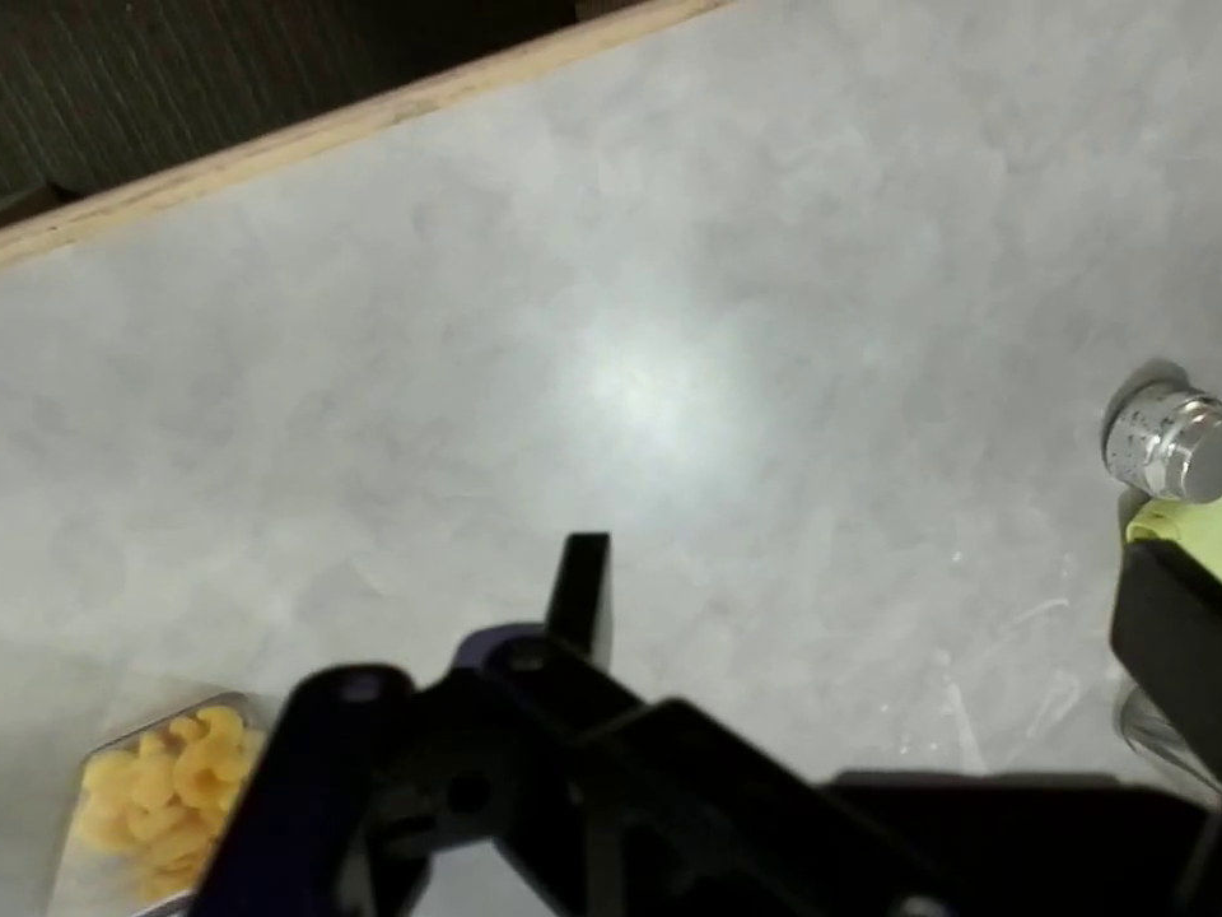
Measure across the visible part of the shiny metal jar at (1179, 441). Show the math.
True span ≈ 7.9 cm
Endpoints: (1152, 496), (1204, 392)
Span in pixels = √((1204 − 1152)² + (496 − 392)²) = 116 px
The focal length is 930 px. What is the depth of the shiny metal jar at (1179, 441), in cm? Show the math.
Depth = focal length × true span ÷ span in pixels = 930 × 7.9 ÷ 116 = 63.3 cm
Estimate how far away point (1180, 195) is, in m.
0.606
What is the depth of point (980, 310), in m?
0.582
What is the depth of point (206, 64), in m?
1.080
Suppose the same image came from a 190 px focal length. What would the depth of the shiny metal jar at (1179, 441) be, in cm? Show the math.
Depth = focal length × true span ÷ span in pixels = 190 × 7.9 ÷ 116 = 12.9 cm
